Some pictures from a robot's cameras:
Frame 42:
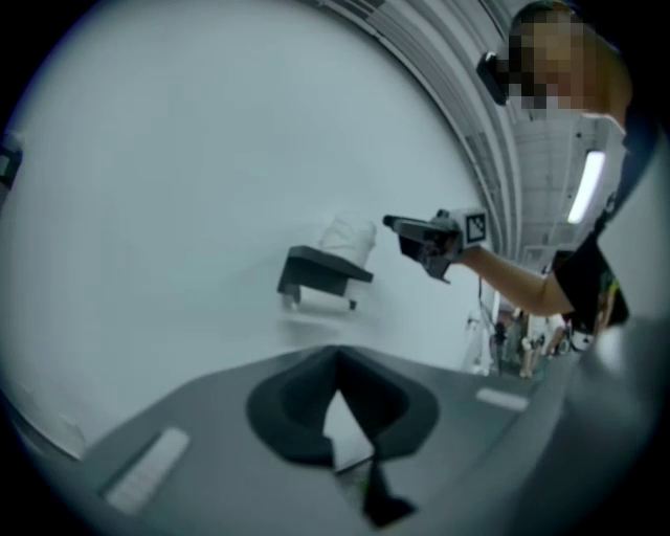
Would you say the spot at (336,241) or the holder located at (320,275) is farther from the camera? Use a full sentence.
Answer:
Between the spot at (336,241) and the holder located at (320,275), the greater distance from the camera belongs to the holder located at (320,275).
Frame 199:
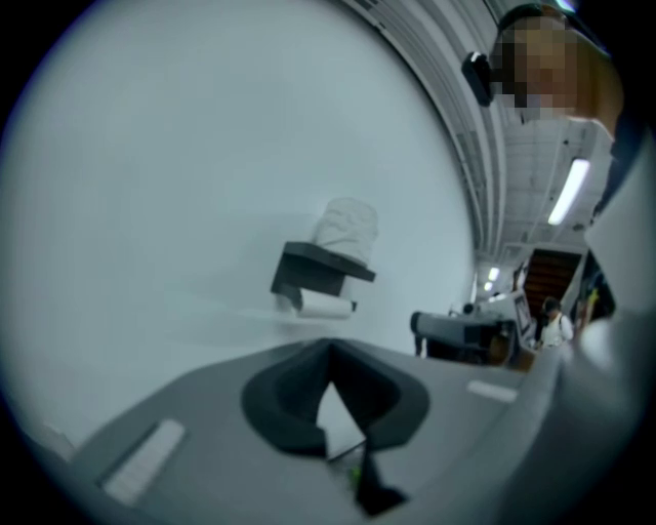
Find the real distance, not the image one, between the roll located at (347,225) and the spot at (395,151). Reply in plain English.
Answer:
Straight-line distance, the roll located at (347,225) to the spot at (395,151): 478 mm.
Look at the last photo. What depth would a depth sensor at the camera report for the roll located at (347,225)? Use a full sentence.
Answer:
Seen from the camera, the roll located at (347,225) lies at a depth of 246 mm.
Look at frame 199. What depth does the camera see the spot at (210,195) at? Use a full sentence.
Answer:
The spot at (210,195) lies at roughly 204 mm from the camera.
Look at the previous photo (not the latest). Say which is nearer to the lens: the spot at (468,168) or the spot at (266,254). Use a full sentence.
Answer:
Between the spot at (266,254) and the spot at (468,168), the nearer to the camera turns out to be the spot at (266,254).
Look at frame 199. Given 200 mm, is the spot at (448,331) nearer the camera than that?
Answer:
Yes
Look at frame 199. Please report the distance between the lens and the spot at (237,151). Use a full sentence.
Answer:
The spot at (237,151) appears at a camera distance of 217 mm.
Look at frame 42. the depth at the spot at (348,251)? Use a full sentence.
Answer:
The spot at (348,251) lies at roughly 292 mm from the camera.
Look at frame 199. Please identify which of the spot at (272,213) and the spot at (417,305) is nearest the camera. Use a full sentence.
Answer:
Checking the spot at (272,213) against the spot at (417,305), the one with less depth is the spot at (272,213).
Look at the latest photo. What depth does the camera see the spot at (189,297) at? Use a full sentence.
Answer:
In camera coordinates, the spot at (189,297) has a depth of 196 mm.
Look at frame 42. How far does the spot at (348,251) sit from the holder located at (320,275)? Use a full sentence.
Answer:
Measured in 3D, the distance from the holder located at (320,275) to the spot at (348,251) is 109 mm.
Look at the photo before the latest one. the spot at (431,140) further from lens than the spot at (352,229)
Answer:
Yes
